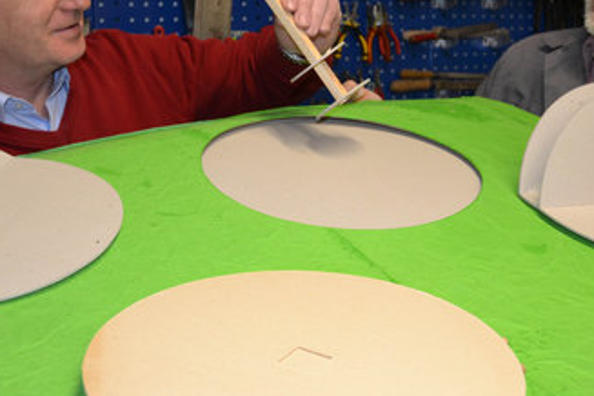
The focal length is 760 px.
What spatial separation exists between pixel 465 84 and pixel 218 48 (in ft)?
5.49

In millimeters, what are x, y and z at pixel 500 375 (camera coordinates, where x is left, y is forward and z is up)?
(-186, 706, -161)

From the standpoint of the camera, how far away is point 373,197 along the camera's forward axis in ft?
3.56

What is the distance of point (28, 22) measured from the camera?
1.42 metres

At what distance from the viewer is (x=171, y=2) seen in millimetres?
2530

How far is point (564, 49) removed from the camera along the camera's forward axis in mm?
2181

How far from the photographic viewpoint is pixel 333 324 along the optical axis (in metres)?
0.76

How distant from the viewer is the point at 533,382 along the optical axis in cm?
75

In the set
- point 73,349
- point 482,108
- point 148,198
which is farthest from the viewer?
point 482,108

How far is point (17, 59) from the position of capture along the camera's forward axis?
145 cm

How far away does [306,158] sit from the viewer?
3.87 feet

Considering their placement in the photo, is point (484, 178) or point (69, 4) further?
point (69, 4)

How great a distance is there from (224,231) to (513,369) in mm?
401

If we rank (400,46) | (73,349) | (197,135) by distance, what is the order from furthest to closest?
1. (400,46)
2. (197,135)
3. (73,349)

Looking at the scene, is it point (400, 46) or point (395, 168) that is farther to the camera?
point (400, 46)

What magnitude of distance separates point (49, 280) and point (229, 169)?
0.36m

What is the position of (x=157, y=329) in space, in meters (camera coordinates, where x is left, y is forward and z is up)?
(0.13, 0.74, -0.13)

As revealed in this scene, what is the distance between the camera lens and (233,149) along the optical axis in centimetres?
119

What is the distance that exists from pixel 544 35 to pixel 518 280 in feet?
5.19

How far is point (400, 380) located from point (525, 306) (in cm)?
26

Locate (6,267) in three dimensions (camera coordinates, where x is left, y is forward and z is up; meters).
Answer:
(0.32, 0.86, -0.08)

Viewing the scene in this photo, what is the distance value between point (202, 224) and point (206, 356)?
30 cm

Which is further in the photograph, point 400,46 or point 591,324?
point 400,46
